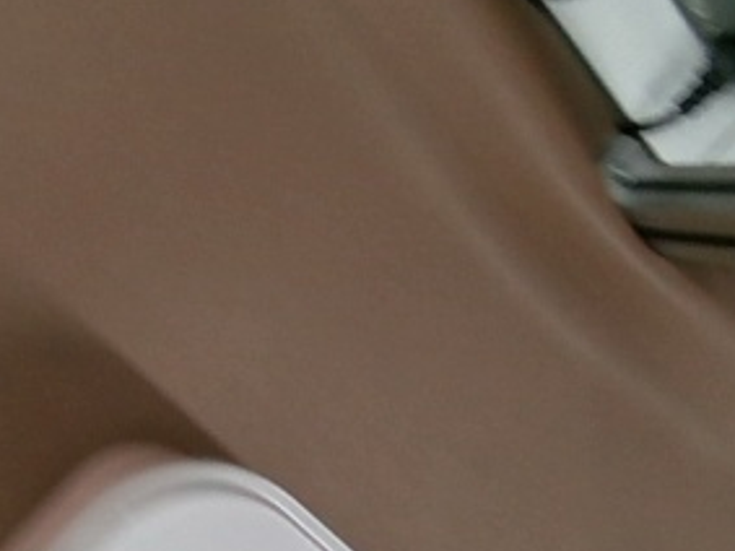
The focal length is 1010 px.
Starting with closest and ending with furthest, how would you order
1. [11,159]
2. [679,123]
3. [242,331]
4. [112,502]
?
1. [112,502]
2. [11,159]
3. [242,331]
4. [679,123]

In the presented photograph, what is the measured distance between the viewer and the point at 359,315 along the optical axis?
0.578 m

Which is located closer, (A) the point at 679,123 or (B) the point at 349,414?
(B) the point at 349,414

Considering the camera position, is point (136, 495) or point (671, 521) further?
point (671, 521)

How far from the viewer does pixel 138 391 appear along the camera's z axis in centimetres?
53.2

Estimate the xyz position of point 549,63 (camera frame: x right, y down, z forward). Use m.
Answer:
(0.101, -0.120, 0.608)

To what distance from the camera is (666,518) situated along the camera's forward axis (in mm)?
672

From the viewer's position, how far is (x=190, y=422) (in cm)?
54.5

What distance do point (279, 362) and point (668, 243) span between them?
23.7cm

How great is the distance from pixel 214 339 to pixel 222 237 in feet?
0.182

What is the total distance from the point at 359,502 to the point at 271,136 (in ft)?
0.710

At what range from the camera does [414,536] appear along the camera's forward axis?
60.4 cm

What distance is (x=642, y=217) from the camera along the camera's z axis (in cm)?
62.2

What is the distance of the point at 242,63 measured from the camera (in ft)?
1.765

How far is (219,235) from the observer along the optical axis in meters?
0.541

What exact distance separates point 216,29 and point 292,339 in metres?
0.172

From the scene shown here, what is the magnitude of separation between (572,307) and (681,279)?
76mm

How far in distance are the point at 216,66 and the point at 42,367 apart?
7.24 inches

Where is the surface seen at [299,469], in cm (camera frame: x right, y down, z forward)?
(-3.9, 11.0, 57.2)

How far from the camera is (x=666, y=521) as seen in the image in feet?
2.205

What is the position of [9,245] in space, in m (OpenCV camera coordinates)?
(-0.184, -0.016, 0.498)

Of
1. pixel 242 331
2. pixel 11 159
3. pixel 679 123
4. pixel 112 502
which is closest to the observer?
pixel 112 502

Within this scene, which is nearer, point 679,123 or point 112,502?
point 112,502
